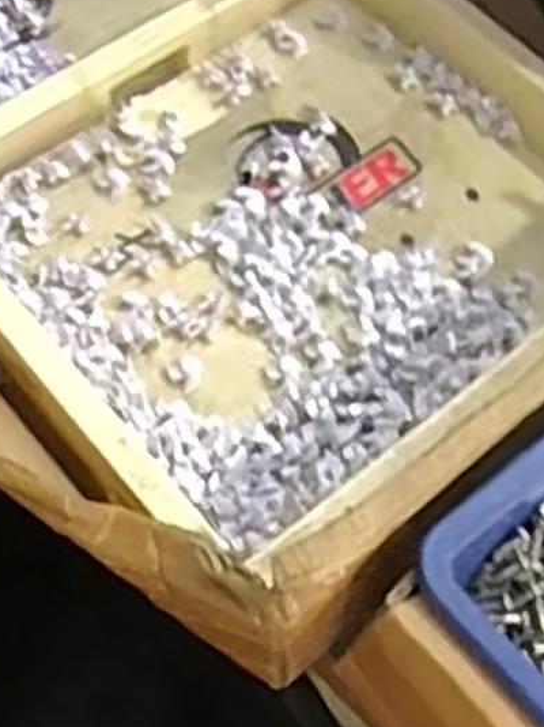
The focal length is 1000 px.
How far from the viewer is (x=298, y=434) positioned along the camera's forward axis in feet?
0.926

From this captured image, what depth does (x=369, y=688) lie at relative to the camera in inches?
10.15

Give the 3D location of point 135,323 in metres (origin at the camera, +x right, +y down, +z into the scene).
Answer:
(-0.041, -0.012, 0.294)

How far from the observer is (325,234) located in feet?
1.038

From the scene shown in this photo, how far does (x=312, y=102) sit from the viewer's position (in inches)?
13.55

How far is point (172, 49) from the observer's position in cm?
33.3

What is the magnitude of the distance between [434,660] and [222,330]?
0.392 feet

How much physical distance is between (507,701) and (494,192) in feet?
0.584

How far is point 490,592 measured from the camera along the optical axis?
0.239m

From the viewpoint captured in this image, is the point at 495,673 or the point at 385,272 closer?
the point at 495,673

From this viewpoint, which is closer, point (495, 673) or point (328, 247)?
point (495, 673)

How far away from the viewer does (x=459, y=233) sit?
0.326m

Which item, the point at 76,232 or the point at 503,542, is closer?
the point at 503,542

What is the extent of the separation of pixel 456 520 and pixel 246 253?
116mm

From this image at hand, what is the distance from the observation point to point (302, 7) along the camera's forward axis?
1.197ft

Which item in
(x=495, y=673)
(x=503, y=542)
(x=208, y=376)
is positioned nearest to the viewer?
(x=495, y=673)

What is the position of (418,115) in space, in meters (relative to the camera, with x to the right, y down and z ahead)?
(0.048, -0.084, 0.350)

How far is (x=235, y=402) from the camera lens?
289 mm

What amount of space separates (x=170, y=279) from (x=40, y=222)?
0.147ft

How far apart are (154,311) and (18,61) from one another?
10.7 cm

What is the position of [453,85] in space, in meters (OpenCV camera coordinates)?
(0.060, -0.094, 0.351)

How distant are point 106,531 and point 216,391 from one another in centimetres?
6.2

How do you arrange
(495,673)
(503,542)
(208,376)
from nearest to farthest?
1. (495,673)
2. (503,542)
3. (208,376)
